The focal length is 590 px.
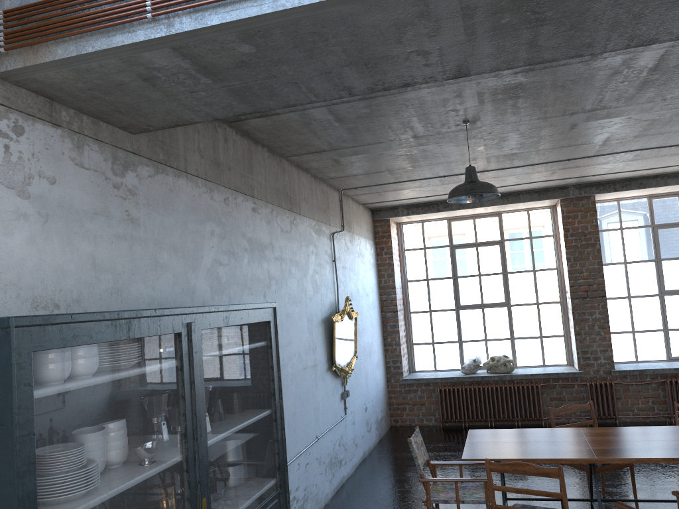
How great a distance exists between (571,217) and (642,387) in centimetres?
295

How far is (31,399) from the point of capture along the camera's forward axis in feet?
6.59

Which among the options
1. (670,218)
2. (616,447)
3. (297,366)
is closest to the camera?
(616,447)

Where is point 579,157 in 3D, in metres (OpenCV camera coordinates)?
(3.13, -1.27, 7.66)

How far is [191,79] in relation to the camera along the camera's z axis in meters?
2.95

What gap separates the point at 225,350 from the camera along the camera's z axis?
3.46 metres

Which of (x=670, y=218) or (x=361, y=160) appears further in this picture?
(x=670, y=218)

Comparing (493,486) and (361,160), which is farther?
(361,160)

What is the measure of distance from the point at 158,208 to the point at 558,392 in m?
7.97

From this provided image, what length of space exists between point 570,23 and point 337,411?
228 inches

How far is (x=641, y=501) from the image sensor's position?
206 inches

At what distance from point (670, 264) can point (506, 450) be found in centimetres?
680

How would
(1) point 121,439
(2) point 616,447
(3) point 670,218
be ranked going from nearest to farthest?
(1) point 121,439
(2) point 616,447
(3) point 670,218

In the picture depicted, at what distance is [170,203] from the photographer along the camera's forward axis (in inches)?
161

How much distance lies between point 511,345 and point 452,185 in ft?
11.5

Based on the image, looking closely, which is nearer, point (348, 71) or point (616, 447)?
point (348, 71)

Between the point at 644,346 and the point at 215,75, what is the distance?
9627 millimetres

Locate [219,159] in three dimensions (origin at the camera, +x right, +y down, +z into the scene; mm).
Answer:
(-1002, -793, 4898)

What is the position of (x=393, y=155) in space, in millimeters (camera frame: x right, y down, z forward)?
(623, -1143, 6778)

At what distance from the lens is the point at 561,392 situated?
9.72 meters

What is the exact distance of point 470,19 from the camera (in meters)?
2.53

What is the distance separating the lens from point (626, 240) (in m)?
10.3

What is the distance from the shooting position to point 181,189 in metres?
4.26
